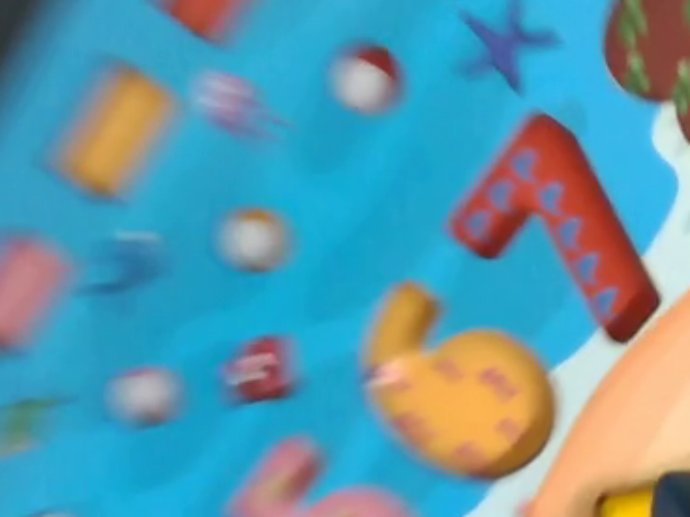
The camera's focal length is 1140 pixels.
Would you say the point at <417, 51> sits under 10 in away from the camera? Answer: yes
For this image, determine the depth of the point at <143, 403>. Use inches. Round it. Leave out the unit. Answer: 9
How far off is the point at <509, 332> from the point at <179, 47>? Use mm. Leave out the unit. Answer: 82
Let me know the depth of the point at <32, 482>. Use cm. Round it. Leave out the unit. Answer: 23
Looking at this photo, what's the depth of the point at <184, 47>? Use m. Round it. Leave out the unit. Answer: 0.22
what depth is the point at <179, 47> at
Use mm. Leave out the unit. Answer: 217
